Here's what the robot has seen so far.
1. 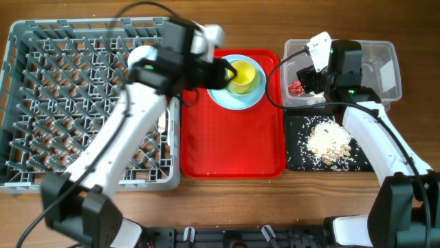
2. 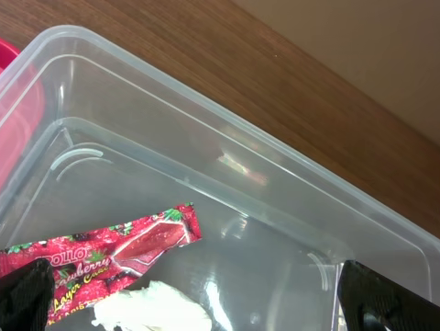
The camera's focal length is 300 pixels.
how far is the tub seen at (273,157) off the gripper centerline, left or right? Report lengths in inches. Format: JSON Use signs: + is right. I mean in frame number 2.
{"right_in": 2}

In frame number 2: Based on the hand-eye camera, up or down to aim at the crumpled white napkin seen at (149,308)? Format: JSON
{"answer": "down"}

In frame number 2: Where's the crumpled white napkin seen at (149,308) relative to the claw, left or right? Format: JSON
{"answer": "left"}

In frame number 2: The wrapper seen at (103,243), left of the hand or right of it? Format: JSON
{"answer": "left"}

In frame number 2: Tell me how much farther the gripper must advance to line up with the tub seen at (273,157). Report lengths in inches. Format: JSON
{"answer_in": 4}

